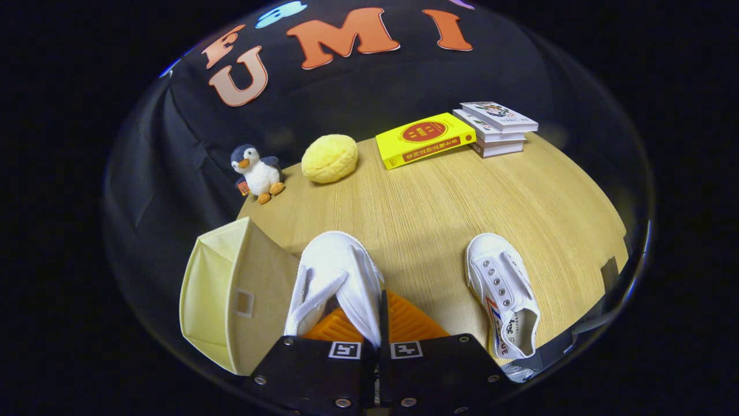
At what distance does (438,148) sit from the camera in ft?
1.448

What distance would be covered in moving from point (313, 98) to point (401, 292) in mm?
738

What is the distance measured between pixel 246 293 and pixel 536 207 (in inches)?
20.11

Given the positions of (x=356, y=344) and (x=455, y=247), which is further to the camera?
(x=455, y=247)

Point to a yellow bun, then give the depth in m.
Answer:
(329,158), 0.448 m

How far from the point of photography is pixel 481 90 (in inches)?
19.12

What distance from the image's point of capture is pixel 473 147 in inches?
17.58

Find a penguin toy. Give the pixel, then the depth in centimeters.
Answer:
[257, 171], 51.5 centimeters

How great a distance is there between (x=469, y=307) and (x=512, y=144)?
48.2 centimetres

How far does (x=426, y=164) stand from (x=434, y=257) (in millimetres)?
282

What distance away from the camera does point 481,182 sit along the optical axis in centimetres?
36.9

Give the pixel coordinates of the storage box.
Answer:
[231, 300]

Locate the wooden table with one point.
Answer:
[439,196]

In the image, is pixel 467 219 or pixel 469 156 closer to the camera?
pixel 467 219

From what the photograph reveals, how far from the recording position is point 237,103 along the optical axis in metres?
0.500

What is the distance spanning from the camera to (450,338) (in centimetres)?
6.4

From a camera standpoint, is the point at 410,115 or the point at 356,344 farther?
the point at 410,115

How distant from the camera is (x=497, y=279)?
19.2 centimetres

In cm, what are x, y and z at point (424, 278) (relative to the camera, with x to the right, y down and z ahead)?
(7.9, 11.5, 28.1)

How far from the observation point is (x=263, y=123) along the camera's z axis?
23.95 inches

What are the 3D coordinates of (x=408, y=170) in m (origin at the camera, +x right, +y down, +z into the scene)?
(0.083, -0.129, 0.458)
